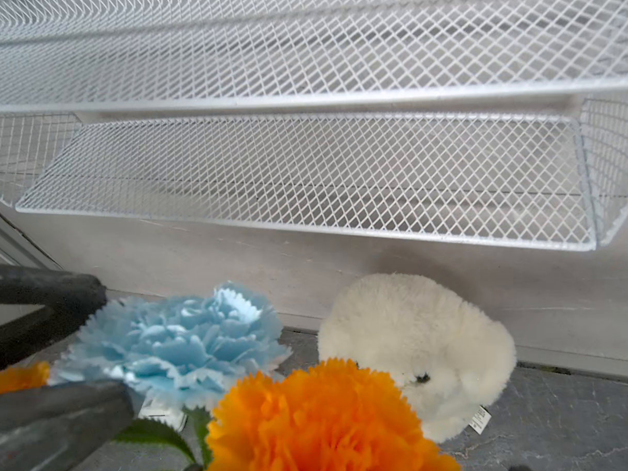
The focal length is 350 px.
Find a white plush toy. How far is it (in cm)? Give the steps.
Pixel: (399, 325)
Endpoints: (342, 291), (493, 401)
Size in pixels = √((493 − 342)² + (401 − 291)²) = 187 px
Real size ≈ 13.9 cm
Distance from the camera = focal length × real size ÷ size in pixels = 350 × 13.9 ÷ 187 = 26.0 cm
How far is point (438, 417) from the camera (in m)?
0.280
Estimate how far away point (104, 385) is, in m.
0.096
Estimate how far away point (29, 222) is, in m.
0.529
